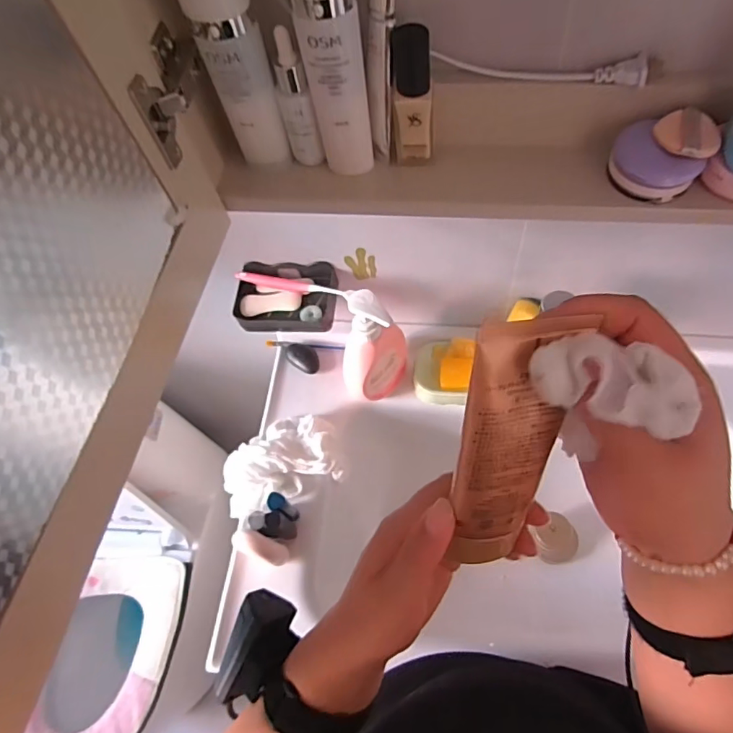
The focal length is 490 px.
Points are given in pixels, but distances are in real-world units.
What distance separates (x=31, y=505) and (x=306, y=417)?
459 mm

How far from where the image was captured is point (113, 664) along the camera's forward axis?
3.947 ft

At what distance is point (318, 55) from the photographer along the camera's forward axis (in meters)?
0.385

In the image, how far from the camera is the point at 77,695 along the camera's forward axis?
1.147 meters

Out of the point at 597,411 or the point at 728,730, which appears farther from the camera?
the point at 728,730

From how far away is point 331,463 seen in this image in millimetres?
685

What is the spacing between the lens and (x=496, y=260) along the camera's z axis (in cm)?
66.8

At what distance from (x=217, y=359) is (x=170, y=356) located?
761 millimetres

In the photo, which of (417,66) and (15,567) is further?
(417,66)

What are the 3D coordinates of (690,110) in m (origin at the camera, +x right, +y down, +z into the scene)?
(0.271, -0.211, 0.401)

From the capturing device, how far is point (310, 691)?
28.0cm

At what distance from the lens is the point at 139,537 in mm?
1168

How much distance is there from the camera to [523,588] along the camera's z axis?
0.709 metres

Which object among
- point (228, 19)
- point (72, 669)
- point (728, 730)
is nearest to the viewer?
point (728, 730)

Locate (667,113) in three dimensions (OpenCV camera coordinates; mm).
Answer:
(255, -210, 407)

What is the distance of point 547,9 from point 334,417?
53.2 centimetres

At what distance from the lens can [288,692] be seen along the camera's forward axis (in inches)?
11.17

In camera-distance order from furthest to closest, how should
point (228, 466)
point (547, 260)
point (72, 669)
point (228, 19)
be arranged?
point (72, 669) → point (228, 466) → point (547, 260) → point (228, 19)

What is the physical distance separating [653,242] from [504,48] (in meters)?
0.355

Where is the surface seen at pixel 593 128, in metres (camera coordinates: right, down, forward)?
(0.202, -0.207, 0.433)

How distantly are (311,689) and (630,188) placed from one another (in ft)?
1.488

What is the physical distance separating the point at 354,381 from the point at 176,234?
31.9 cm

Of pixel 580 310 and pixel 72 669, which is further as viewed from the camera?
pixel 72 669
